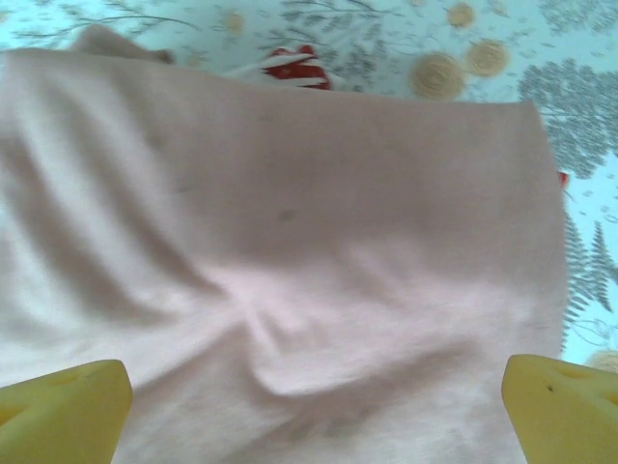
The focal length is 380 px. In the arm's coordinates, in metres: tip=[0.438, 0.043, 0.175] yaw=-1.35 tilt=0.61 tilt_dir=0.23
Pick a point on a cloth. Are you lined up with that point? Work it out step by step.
Cloth: at (314, 271)
Spot straight below the gripper: (316, 345)
Error right in the picture ≈ 0.000 m
Error up in the picture ≈ 0.029 m
Picture right, in the arm's axes = (cos(yaw), sin(yaw)) = (cos(-1.35), sin(-1.35)) = (0.219, -0.976)
Picture up, in the arm's axes = (-sin(yaw), cos(yaw)) = (0.976, 0.219)
Move = error right * picture right + error up * picture up = 0.000 * (0.219, -0.976) + 0.029 * (0.976, 0.219) = (0.028, 0.006) m
Target = tip + move = (0.438, 0.043) + (0.028, 0.006) = (0.466, 0.049) m
Distance to move = sqrt(0.028^2 + 0.006^2) = 0.029 m
Lined up (within 0.02 m)? 0.029 >= 0.02, so no
